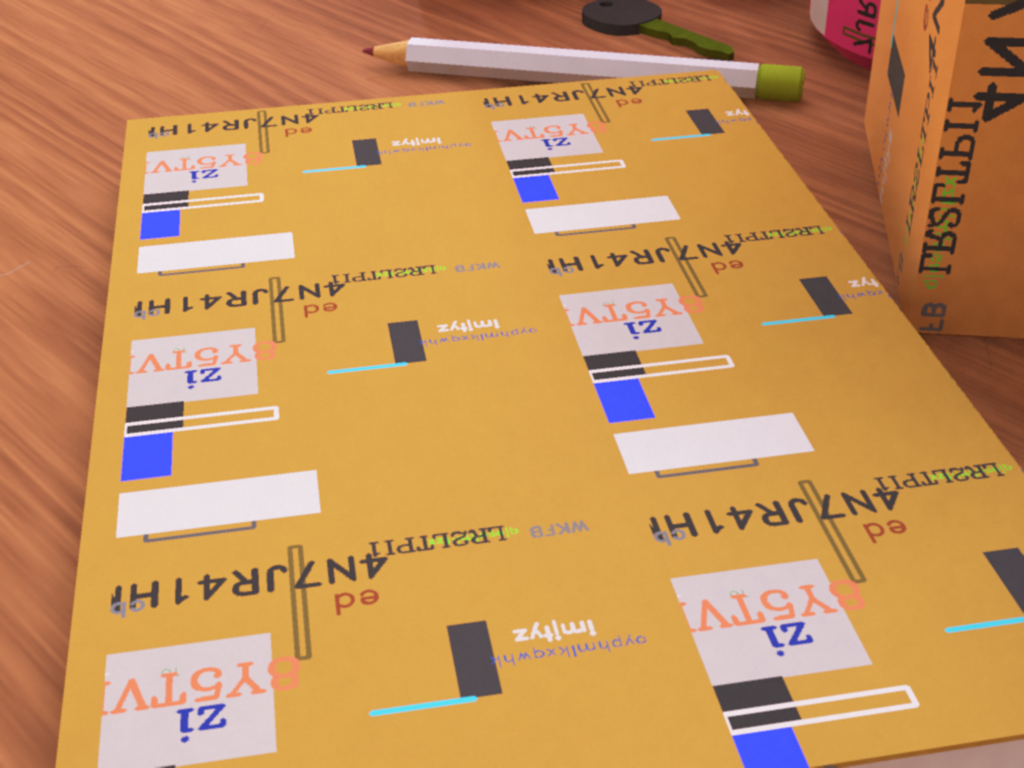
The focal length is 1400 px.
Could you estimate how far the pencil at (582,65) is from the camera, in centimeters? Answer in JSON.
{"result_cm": 36.3}
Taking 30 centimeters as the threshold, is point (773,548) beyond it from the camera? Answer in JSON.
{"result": false}
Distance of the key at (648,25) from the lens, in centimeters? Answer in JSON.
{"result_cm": 39.5}
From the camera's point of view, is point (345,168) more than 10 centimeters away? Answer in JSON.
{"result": true}
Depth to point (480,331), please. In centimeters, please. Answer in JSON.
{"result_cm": 24.5}
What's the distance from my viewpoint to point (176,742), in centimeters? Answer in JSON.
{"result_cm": 17.1}
